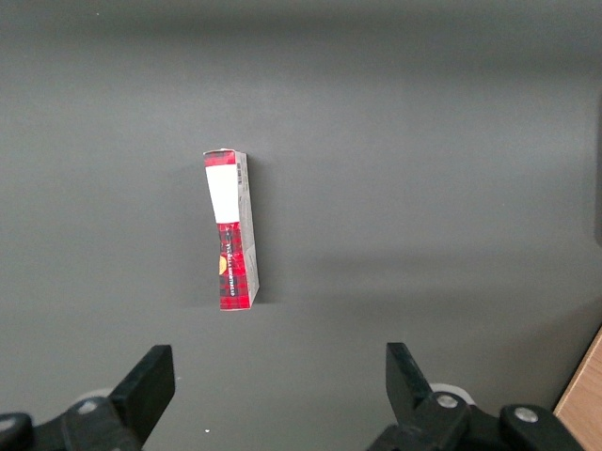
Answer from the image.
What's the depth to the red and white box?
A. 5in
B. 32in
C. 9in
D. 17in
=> D.
